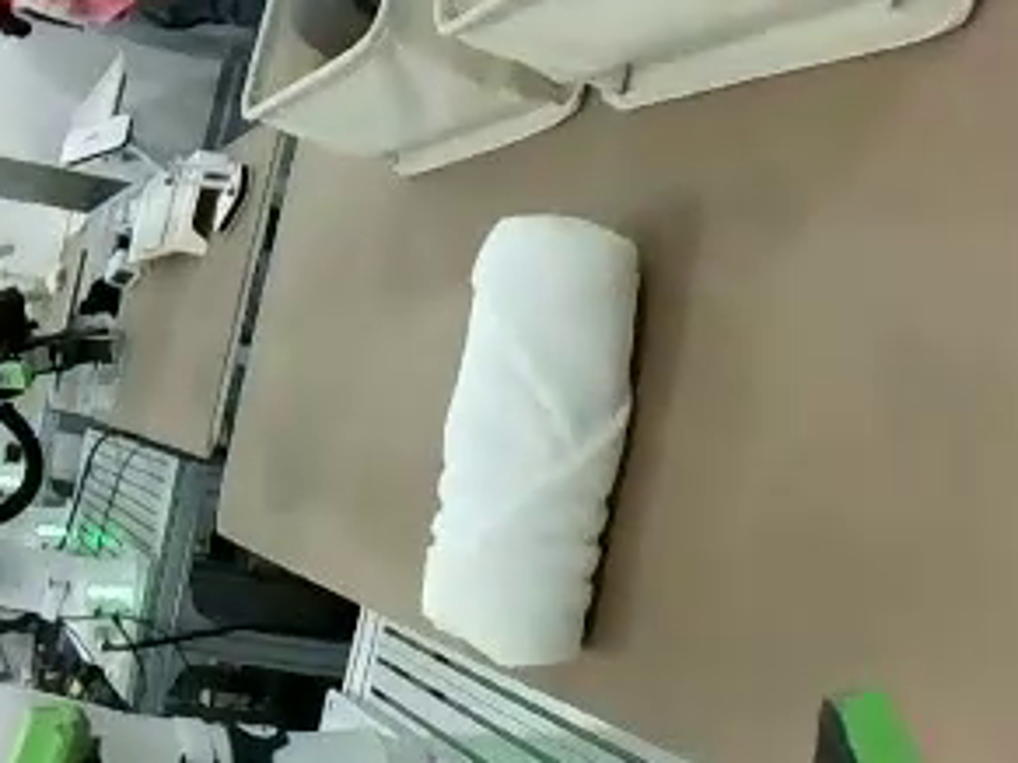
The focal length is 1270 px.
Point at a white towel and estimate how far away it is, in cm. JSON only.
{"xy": [536, 411], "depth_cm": 59.1}
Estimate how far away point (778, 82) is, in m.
0.577
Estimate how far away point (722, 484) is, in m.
0.553
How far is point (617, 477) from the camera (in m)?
0.628
